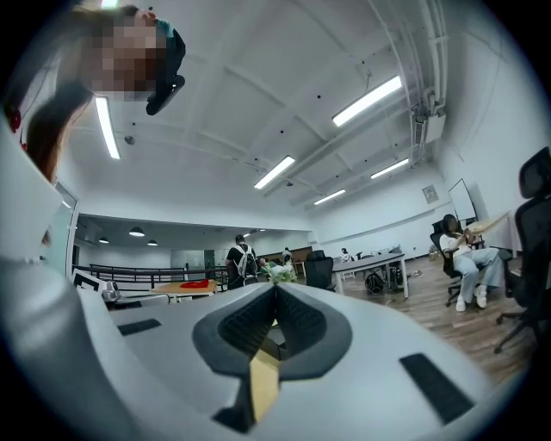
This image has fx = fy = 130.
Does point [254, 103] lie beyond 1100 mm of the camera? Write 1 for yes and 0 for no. 1
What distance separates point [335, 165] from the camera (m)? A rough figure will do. 3.57
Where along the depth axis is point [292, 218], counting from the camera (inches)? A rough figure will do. 210
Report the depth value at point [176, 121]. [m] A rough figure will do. 1.72
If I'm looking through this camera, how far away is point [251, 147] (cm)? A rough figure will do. 275
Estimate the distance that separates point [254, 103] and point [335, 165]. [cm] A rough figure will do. 280
